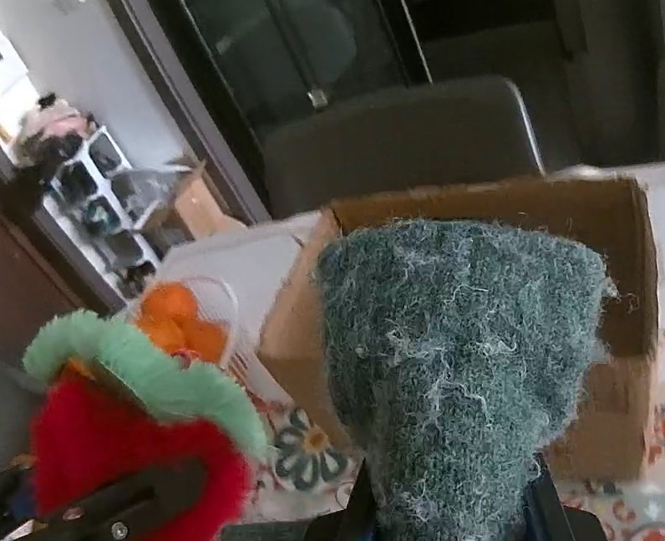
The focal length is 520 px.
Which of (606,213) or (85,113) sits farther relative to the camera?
(85,113)

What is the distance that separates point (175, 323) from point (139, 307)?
0.324 ft

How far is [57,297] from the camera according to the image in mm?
1952

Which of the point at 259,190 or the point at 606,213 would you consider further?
the point at 259,190

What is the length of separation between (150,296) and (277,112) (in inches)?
50.06

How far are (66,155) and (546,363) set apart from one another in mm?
1853

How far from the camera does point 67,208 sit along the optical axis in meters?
1.813

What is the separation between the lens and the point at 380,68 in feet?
4.870

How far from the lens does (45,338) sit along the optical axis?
150 mm

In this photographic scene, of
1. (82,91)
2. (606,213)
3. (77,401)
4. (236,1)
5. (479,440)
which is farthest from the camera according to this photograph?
(82,91)

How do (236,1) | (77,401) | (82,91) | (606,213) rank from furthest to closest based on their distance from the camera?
(82,91) > (236,1) > (606,213) > (77,401)

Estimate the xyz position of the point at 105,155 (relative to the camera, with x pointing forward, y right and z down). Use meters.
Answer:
(1.767, -0.861, -0.441)

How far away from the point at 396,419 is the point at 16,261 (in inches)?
84.31

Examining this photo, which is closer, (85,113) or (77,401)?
(77,401)

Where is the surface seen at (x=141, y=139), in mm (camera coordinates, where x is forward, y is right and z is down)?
(1783, -722, -491)

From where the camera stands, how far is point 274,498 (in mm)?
411

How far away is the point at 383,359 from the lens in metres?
0.096

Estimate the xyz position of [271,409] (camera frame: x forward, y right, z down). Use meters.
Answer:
(0.486, -0.062, 0.132)

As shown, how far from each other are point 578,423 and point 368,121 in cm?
48.8

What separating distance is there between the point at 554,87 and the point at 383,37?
114.9 cm

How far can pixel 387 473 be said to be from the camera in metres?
0.087

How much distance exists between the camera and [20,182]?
1.652 m

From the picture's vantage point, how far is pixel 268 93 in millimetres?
1660
